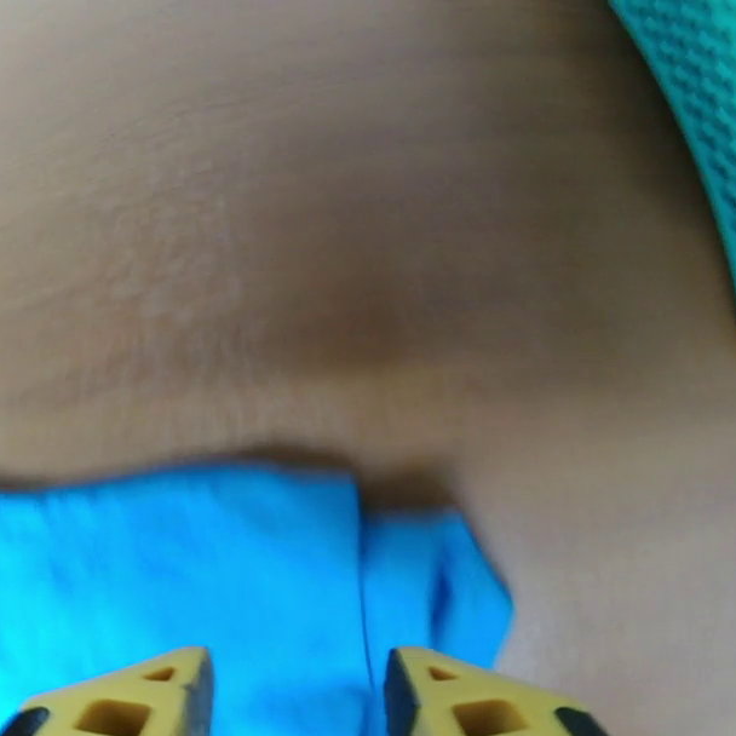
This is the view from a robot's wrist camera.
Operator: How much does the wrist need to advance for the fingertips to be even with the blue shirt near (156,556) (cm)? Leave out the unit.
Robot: 5.6
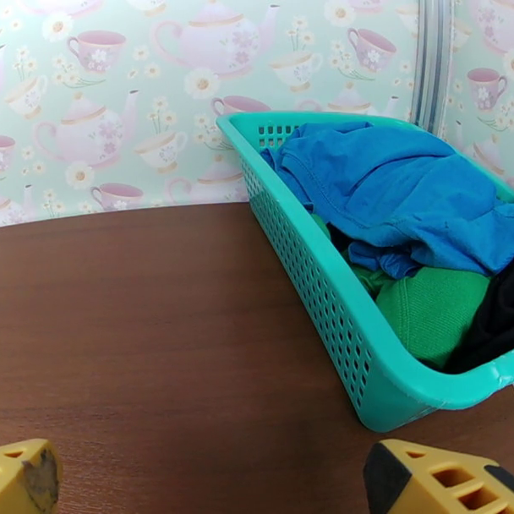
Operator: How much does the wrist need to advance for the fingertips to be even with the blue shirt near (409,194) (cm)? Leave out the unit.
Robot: 17.4
